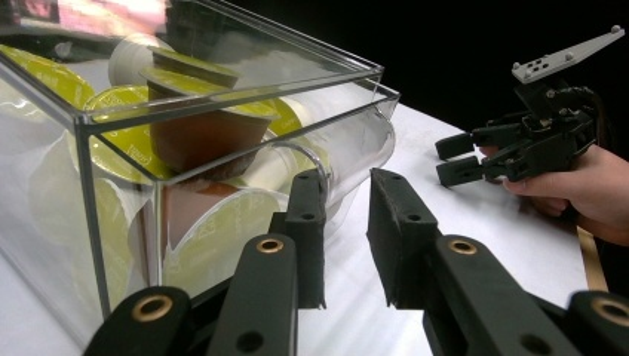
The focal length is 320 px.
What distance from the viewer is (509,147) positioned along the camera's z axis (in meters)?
0.31

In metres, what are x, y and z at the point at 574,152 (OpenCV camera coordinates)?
(0.234, -0.024, 0.287)

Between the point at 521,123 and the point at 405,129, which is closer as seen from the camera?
the point at 521,123

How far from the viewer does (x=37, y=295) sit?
0.14 meters

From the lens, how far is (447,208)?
0.993ft

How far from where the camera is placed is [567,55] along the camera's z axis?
27.2cm

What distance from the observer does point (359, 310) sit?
18.1 centimetres

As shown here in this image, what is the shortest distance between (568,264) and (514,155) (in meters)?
0.11

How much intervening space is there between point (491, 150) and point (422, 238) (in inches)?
13.51

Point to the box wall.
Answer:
(112,223)

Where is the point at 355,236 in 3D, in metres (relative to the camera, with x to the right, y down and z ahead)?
(0.029, 0.042, 0.233)

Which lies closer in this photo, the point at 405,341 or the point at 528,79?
the point at 405,341

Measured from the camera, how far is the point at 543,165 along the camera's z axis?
28.9cm

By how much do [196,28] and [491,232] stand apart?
300 millimetres

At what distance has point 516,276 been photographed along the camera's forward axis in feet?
0.81

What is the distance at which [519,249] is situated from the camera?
27.8 cm

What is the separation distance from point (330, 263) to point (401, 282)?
13.0 cm

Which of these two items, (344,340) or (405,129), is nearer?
(344,340)
